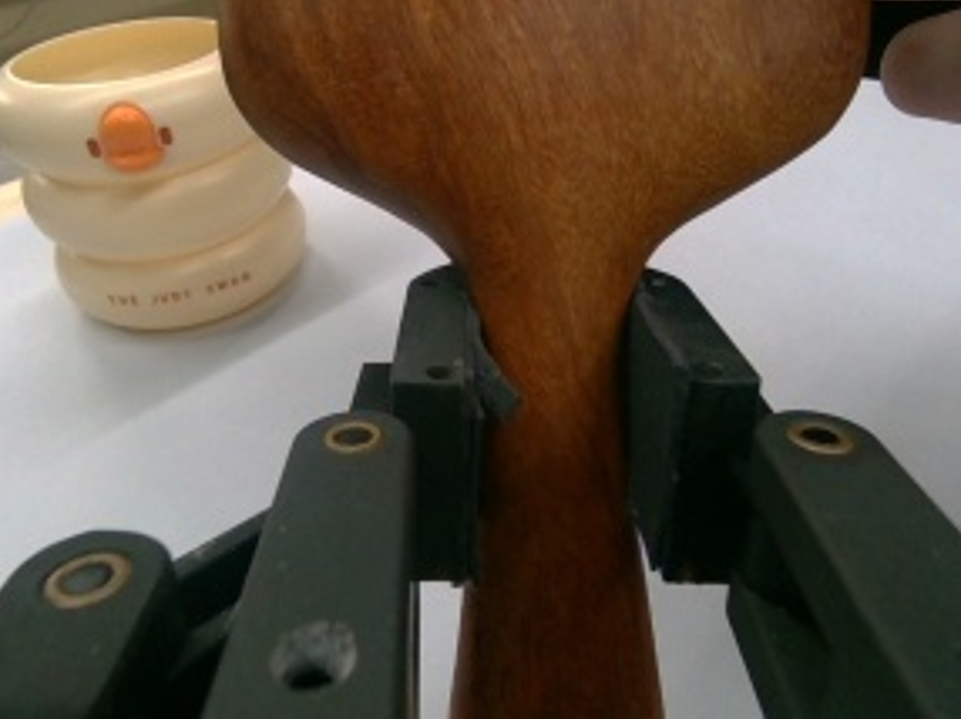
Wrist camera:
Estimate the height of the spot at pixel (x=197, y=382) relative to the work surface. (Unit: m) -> 0.000 m
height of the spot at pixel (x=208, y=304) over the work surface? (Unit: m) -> 0.015 m
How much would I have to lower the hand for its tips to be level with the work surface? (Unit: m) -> 0.105 m
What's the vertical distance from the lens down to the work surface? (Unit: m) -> 0.174 m
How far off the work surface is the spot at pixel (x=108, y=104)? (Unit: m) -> 0.096 m
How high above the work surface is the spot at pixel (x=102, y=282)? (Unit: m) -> 0.028 m
